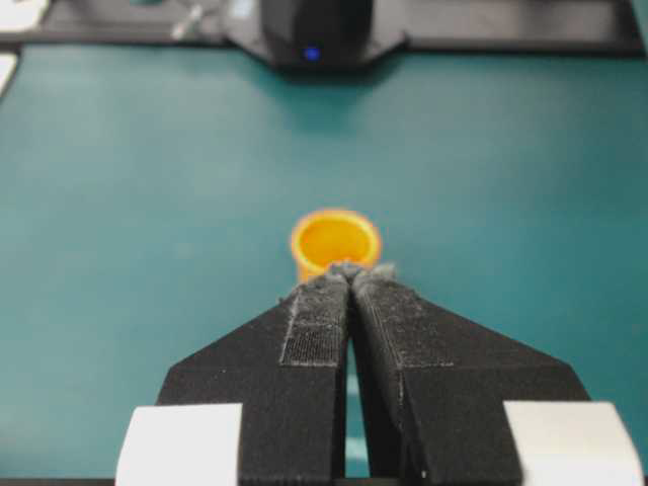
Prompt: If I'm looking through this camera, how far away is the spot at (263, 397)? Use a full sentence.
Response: Relative to the camera, the spot at (263, 397) sits at a depth of 0.085 metres.

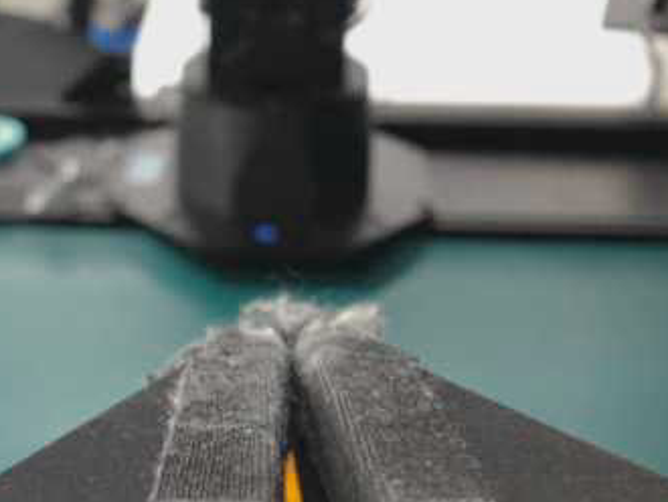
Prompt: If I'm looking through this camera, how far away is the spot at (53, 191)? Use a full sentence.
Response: Relative to the camera, the spot at (53, 191) sits at a depth of 0.781 metres.

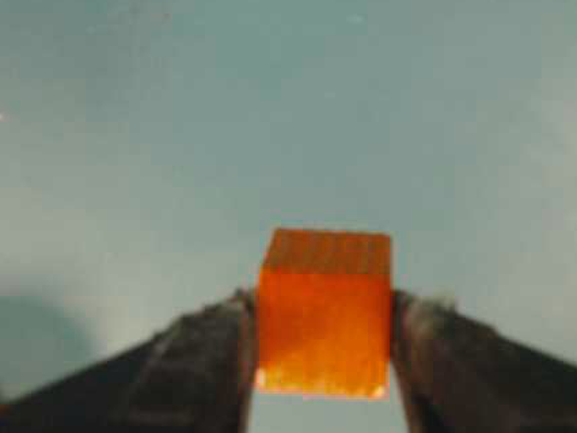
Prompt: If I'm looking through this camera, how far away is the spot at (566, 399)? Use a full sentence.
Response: Relative to the camera, the spot at (566, 399) sits at a depth of 0.092 metres.

